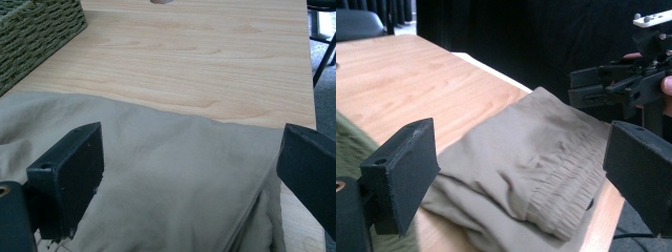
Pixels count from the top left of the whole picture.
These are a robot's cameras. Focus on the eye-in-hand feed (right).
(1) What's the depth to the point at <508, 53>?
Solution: 1.38 meters.
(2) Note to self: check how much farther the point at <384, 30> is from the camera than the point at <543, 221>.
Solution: 0.81 meters.
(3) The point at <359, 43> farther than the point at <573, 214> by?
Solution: 0.28 meters.
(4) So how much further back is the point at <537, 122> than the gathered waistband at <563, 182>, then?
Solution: 0.12 meters.
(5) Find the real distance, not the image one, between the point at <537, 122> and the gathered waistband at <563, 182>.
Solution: 0.13 meters.
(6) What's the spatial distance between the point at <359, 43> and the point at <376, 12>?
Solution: 1.85 meters.
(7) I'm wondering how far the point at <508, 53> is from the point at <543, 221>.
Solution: 1.28 meters.
